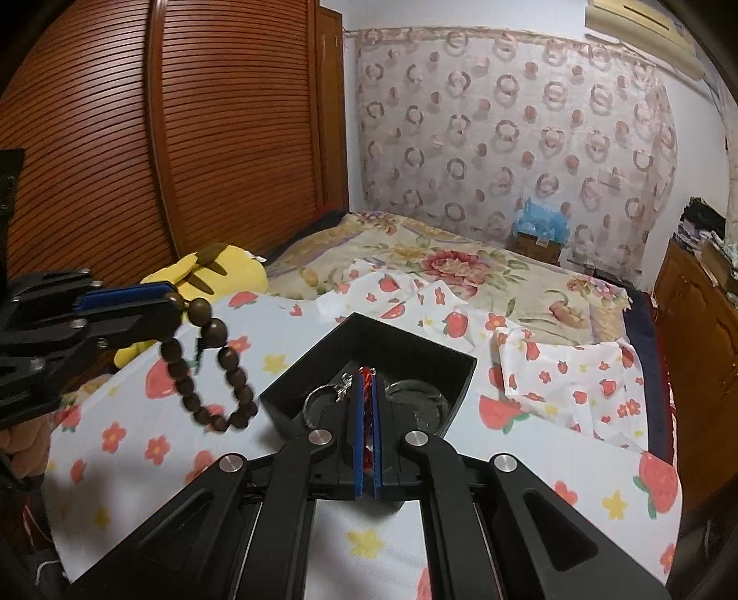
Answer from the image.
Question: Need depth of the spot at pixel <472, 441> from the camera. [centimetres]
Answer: 21.8

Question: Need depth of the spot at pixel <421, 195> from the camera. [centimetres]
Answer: 195.7

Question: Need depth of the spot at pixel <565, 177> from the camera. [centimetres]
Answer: 133.1

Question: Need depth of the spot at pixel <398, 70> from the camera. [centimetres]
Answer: 146.6

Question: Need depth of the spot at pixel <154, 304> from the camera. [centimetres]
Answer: 9.7

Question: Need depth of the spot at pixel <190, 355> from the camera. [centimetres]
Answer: 31.9

